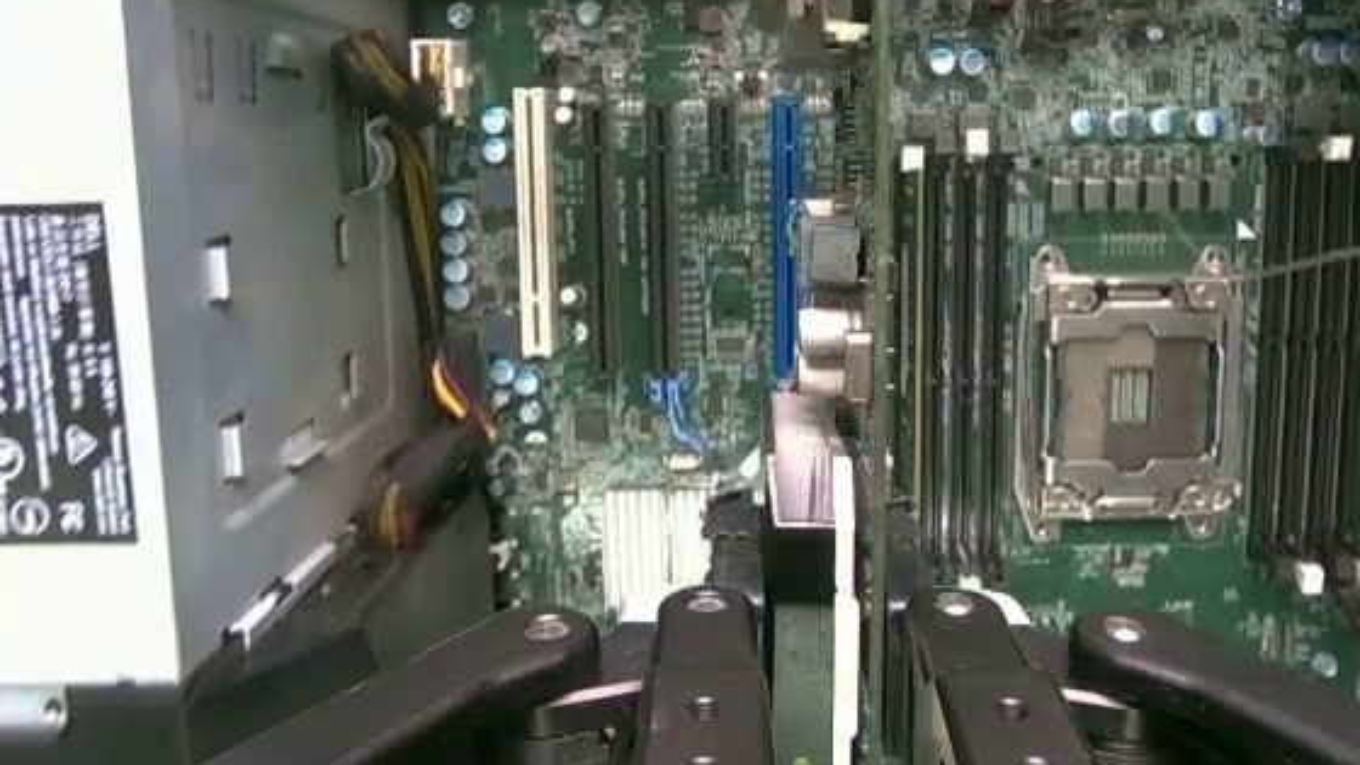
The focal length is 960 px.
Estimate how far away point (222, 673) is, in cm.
19.0
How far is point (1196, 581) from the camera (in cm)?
33.1
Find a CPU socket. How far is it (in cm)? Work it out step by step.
Location: (1132, 358)
Opposite edges: (1127, 517), (1131, 274)
Span in pixels = √((1131 − 1127)² + (517 − 274)²) = 243 px
Actual span ≈ 8.3 cm
Depth = focal length × actual span / span in pixels = 960 × 8.3 / 243 = 32.8 cm
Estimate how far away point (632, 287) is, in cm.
31.8
